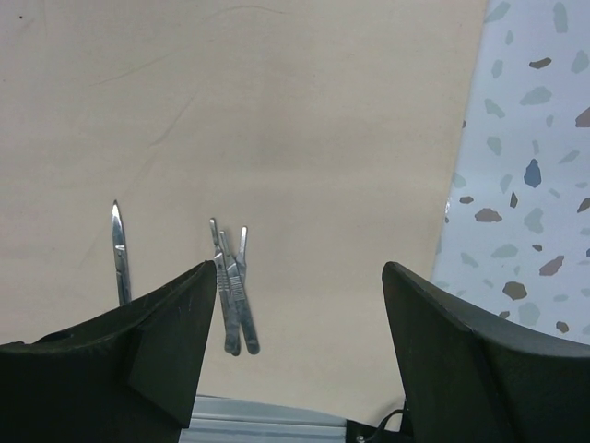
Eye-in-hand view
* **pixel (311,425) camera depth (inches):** 14.4
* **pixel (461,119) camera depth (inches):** 10.2
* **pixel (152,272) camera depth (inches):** 12.5
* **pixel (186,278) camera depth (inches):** 4.8
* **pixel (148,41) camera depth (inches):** 10.1
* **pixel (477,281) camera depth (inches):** 11.9
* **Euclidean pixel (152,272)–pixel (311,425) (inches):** 8.6
